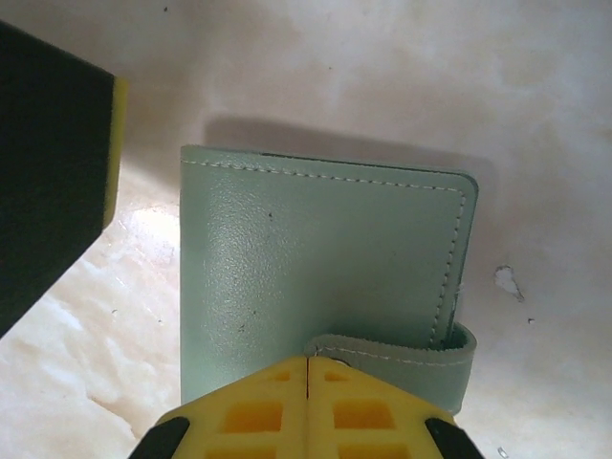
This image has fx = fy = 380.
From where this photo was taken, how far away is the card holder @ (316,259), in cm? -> 9.7 centimeters
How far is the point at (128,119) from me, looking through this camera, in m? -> 0.110 meters
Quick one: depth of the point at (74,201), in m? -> 0.071 meters
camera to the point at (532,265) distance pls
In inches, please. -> 4.1 inches
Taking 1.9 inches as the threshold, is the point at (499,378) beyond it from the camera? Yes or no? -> yes
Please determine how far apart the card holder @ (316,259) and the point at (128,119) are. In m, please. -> 0.069 meters
